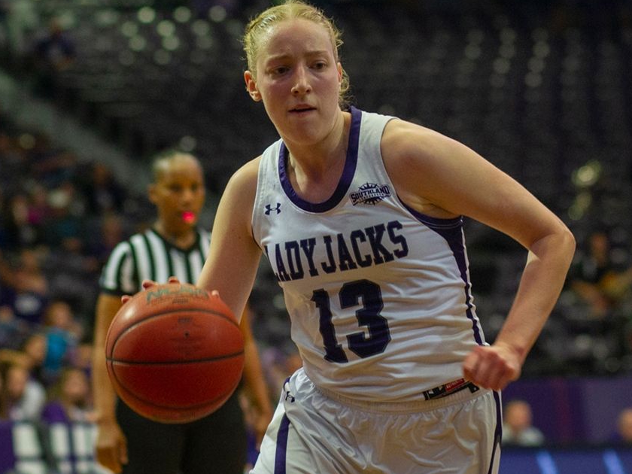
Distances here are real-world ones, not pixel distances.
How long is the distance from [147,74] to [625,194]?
8.14 m

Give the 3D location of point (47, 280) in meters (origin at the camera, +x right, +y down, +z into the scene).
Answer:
(-2.56, 0.41, 24.18)

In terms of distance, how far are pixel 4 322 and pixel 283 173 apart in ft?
46.0

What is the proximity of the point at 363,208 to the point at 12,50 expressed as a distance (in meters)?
28.7

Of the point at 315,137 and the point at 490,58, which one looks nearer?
the point at 315,137

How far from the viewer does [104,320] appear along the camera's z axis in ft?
34.0

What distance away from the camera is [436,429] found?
6.35m

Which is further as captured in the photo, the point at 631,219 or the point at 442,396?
the point at 631,219

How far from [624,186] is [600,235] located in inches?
203

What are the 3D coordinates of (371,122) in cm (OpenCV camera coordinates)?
(14, -30, 663)

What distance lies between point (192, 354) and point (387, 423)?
1.87 feet

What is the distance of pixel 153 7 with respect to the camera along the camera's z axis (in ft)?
129

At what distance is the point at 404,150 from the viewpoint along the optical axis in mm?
6317

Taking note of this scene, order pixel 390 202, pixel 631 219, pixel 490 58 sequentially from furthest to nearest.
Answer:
pixel 490 58 > pixel 631 219 > pixel 390 202

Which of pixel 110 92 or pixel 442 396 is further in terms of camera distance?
pixel 110 92

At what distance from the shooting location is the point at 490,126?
34249 mm

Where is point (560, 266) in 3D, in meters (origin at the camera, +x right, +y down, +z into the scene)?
(0.58, 0.07, 6.05)

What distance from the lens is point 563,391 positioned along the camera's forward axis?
785 inches

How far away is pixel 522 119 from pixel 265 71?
1144 inches

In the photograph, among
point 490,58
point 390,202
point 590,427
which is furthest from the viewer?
point 490,58

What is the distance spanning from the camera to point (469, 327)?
653cm

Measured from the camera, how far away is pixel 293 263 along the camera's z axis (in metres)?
6.47

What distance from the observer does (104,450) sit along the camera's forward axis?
10.1 metres
